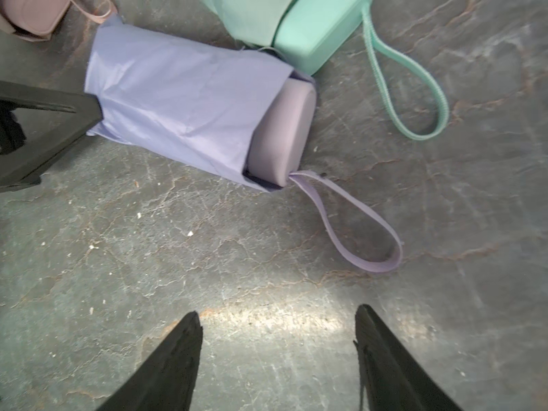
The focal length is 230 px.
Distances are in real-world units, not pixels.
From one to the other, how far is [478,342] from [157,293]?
0.213 meters

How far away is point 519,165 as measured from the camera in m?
0.113

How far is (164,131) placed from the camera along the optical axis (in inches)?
5.35

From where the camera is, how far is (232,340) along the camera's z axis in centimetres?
16.7

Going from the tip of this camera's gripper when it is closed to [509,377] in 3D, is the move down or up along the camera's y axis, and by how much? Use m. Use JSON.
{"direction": "down", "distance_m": 0.032}

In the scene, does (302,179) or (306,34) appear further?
(302,179)

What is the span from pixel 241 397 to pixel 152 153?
0.185m

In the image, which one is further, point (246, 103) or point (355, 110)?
point (355, 110)

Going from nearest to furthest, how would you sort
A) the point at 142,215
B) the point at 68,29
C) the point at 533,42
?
the point at 533,42
the point at 142,215
the point at 68,29

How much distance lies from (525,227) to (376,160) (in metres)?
0.075

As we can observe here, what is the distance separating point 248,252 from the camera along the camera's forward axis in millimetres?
162

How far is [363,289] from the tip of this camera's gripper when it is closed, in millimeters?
67

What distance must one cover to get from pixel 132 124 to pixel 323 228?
14.2cm

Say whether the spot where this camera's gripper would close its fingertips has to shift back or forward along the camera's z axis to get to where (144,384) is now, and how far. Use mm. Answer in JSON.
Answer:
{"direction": "back", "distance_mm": 33}

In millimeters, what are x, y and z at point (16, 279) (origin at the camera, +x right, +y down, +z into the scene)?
(-281, 76, 253)

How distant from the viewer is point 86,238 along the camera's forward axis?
0.215m

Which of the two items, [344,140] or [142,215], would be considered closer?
[344,140]

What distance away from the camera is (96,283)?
21.2 centimetres

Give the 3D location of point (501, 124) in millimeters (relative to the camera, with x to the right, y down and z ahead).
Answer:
(115, -38, 115)

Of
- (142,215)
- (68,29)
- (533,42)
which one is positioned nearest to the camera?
(533,42)

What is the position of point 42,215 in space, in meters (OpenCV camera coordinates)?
(-0.239, 0.010, 0.237)

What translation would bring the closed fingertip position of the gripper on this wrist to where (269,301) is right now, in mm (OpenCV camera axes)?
(-4, 12, 61)

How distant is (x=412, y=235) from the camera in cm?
12.9

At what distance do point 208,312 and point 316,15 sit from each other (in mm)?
189

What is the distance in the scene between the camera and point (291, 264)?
0.152 m

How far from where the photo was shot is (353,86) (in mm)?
137

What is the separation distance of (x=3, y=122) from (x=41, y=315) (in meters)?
0.183
